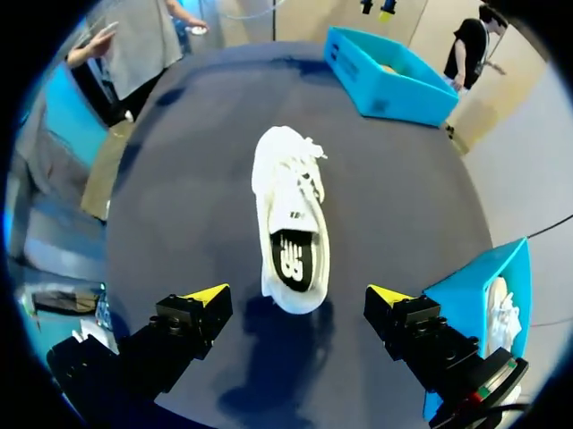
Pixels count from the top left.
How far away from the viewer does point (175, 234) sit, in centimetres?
approx. 28 centimetres
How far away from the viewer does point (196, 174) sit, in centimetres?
approx. 31 centimetres
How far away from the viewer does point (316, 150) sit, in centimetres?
approx. 26 centimetres
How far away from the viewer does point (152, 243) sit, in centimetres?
approx. 27 centimetres
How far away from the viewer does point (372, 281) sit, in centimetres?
approx. 28 centimetres
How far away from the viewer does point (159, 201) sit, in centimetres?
approx. 29 centimetres
